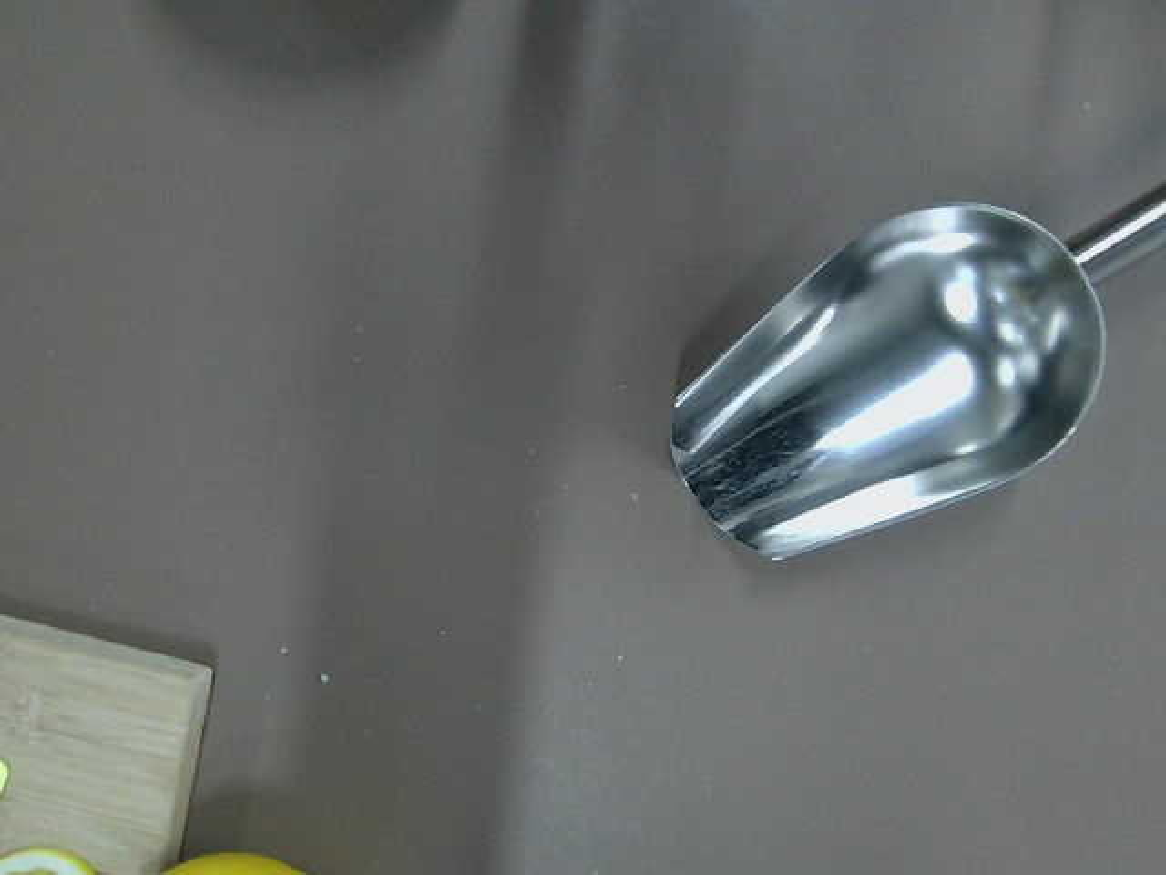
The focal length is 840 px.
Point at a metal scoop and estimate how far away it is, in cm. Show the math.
Location: (930, 363)
Endpoints: (673, 445), (1096, 301)
Apparent size = √((1096 - 673)² + (445 - 301)²) = 447 px
Real size ≈ 14.5 cm
Distance from the camera = focal length × real size / apparent size = 840 × 14.5 / 447 = 27.2 cm
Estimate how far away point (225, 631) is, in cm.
33.6
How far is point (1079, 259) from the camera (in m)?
0.27
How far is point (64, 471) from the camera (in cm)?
33.7
